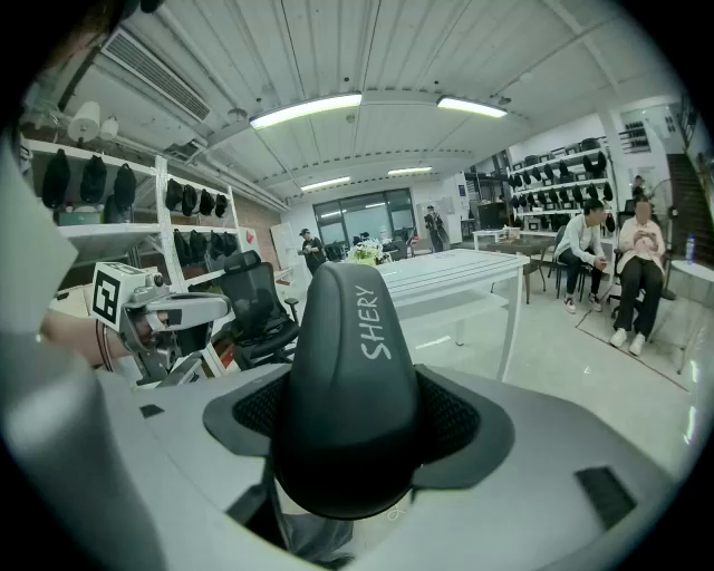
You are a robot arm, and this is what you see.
Looking through the camera, the spot at pixel (486, 273) is about 0.56m away.
Measured from the camera, the spot at pixel (254, 242) is 2.12m away.
The estimated depth of the spot at pixel (285, 253) from the camera is 4.19m.
Relative to the camera, the spot at pixel (403, 139) sits at a depth of 2.77m.
A string stretched from the spot at pixel (476, 153) to the spot at pixel (254, 242) would measure 5.55m.
Of the spot at pixel (452, 145) and the spot at pixel (384, 273), the more distant from the viewpoint is the spot at pixel (452, 145).
